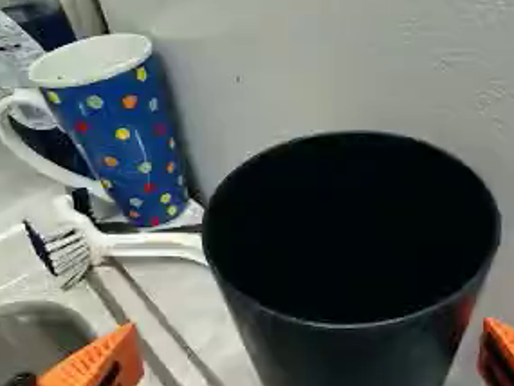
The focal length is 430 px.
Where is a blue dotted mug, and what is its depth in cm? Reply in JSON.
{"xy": [98, 85], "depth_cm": 29.0}
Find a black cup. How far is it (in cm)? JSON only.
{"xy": [350, 242], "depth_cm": 18.9}
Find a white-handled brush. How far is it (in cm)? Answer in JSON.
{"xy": [74, 244], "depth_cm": 32.8}
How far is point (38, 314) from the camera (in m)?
0.34
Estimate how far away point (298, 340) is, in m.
0.11
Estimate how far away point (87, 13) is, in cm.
38.6
